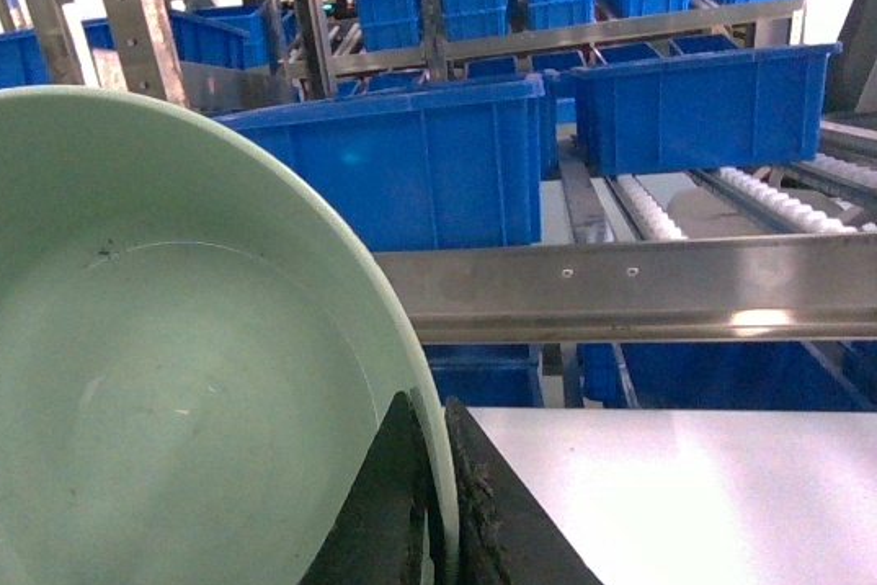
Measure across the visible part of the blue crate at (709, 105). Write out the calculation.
True size ≈ 16.2 cm
Endpoints: (705, 55), (715, 167)
Apparent size = √((715 - 705)² + (167 - 55)²) = 112 px
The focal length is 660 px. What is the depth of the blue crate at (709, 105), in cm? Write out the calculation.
Depth = focal length × true size / apparent size = 660 × 16.2 / 112 = 95.5 cm
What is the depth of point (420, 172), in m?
0.64
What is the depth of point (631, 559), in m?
0.54
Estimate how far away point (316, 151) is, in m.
0.66
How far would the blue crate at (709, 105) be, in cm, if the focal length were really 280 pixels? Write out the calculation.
Depth = focal length × true size / apparent size = 280 × 16.2 / 112 = 40.5 cm
